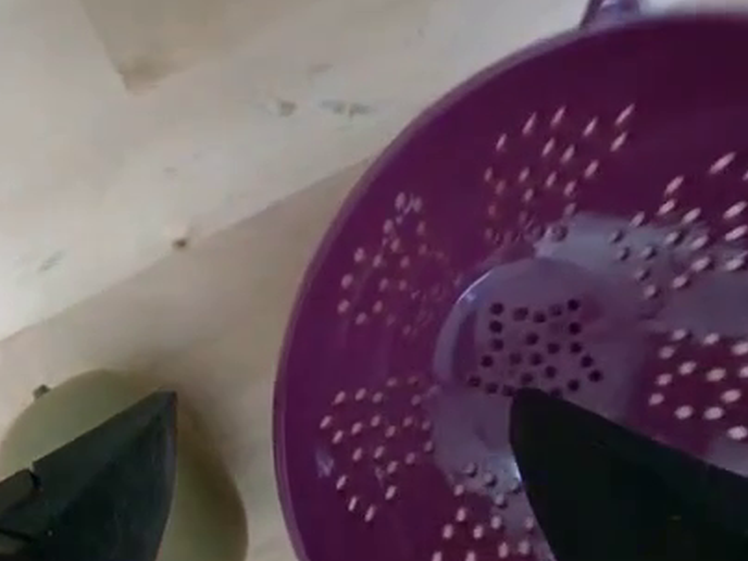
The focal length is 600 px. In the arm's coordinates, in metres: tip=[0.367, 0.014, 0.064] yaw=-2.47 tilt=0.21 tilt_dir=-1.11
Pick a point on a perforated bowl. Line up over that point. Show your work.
Perforated bowl: pixel (600, 241)
Spot straight below the gripper: (310, 336)
Gap right in the image: about 0.079 m
Gap up in the image: about 0.028 m
Image right, in the arm's axes = (cos(yaw), sin(yaw)) = (cos(-2.47), sin(-2.47)) = (-0.783, -0.622)
Image up, in the arm's axes = (-sin(yaw), cos(yaw)) = (0.622, -0.783)
Move = gap right * image right + gap up * image up = 0.079 * (-0.783, -0.622) + 0.028 * (0.622, -0.783) = (-0.044, -0.071) m
Target = tip + move = (0.367, 0.014) + (-0.044, -0.071) = (0.323, -0.057) m
Distance to move = sqrt((-0.044)^2 + (-0.071)^2) = 0.084 m
Lined up already (within 0.02 m)? 0.084 >= 0.02, so no
